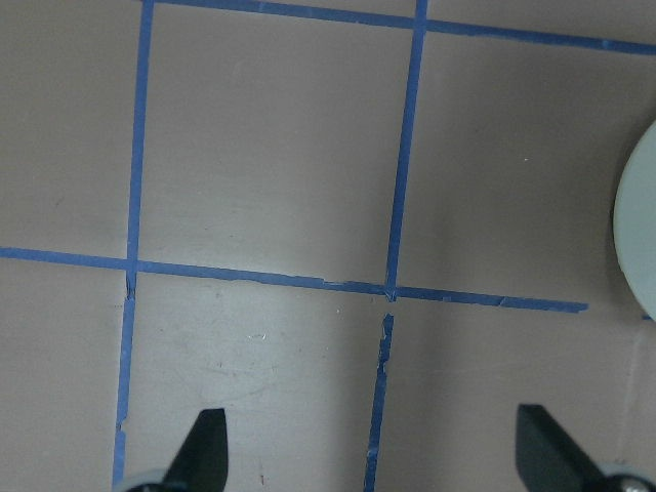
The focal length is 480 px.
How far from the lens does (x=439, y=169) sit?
431 mm

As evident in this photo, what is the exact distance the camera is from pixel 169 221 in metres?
0.436

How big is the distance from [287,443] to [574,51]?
446 millimetres

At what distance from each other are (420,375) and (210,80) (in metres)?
0.332

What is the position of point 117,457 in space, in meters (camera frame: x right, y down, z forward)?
(-0.205, 0.202, 0.456)

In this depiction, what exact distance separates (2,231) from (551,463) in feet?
1.582

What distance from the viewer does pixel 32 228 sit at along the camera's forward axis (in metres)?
0.436

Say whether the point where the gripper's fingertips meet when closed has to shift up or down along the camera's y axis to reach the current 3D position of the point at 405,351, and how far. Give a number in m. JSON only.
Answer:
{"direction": "down", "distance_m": 0.039}

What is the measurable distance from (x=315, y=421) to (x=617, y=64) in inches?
16.87

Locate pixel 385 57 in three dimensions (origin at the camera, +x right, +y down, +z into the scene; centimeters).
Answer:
(4.9, -16.9, 42.3)

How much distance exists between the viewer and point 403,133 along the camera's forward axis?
0.429 meters

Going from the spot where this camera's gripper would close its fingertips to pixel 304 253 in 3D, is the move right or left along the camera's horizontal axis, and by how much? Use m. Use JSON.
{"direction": "left", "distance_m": 0.036}

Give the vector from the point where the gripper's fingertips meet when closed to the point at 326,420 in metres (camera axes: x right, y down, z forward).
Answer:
(-0.017, 0.107, 0.293)

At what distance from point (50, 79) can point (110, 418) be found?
318 mm

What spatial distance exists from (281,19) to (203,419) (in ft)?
1.240

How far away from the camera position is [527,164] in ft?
1.415

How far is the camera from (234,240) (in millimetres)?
437

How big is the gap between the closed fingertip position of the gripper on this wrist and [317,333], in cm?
28.7

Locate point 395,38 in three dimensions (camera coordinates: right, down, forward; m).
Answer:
(0.057, -0.186, 0.421)

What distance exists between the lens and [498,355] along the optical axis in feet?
1.466

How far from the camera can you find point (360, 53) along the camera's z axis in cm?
42.3

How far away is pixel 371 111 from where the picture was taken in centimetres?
42.7
